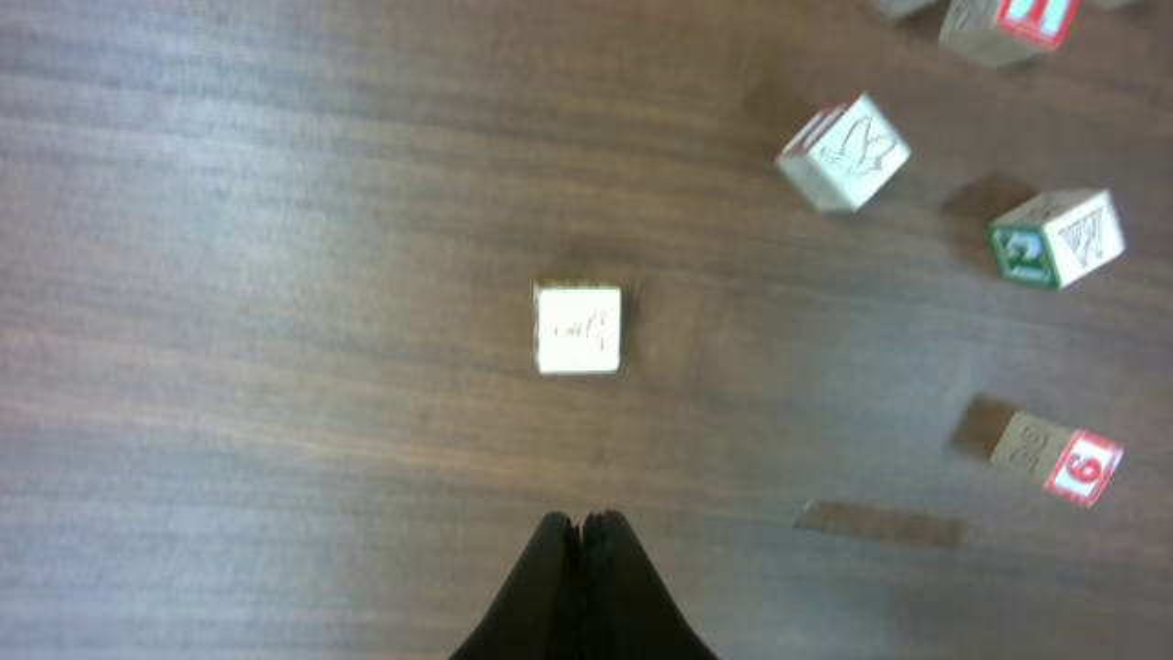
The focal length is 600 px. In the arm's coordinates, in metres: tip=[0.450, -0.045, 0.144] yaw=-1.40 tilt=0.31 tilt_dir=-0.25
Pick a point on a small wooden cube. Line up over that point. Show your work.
Small wooden cube: at (845, 154)
Going straight down, the gripper lands at: (543, 364)
Error right in the picture ~ 0.113 m
Error up in the picture ~ 0.077 m
Picture right, in the arm's axes = (cos(yaw), sin(yaw)) = (cos(-1.40), sin(-1.40)) = (0.170, -0.985)
Picture up, in the arm's axes = (-sin(yaw), cos(yaw)) = (0.985, 0.170)
Move = error right * picture right + error up * picture up = 0.113 * (0.170, -0.985) + 0.077 * (0.985, 0.170) = (0.095, -0.098) m
Target = tip + move = (0.450, -0.045) + (0.095, -0.098) = (0.545, -0.143) m
Length of the move = sqrt(0.095**2 + (-0.098)**2) = 0.136 m
Lined up before moving (within 0.02 m)? 0.136 >= 0.02, so no
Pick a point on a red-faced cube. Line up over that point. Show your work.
Red-faced cube: at (999, 30)
Going straight down, the gripper lands at: (543, 364)
Error right in the picture ~ 0.175 m
Error up in the picture ~ 0.125 m
Picture right, in the arm's axes = (cos(yaw), sin(yaw)) = (cos(-1.40), sin(-1.40)) = (0.170, -0.985)
Picture up, in the arm's axes = (-sin(yaw), cos(yaw)) = (0.985, 0.170)
Move = error right * picture right + error up * picture up = 0.175 * (0.170, -0.985) + 0.125 * (0.985, 0.170) = (0.153, -0.151) m
Target = tip + move = (0.450, -0.045) + (0.153, -0.151) = (0.603, -0.196) m
Length of the move = sqrt(0.153**2 + (-0.151)**2) = 0.215 m
Lined up before moving (within 0.02 m)? 0.215 >= 0.02, so no
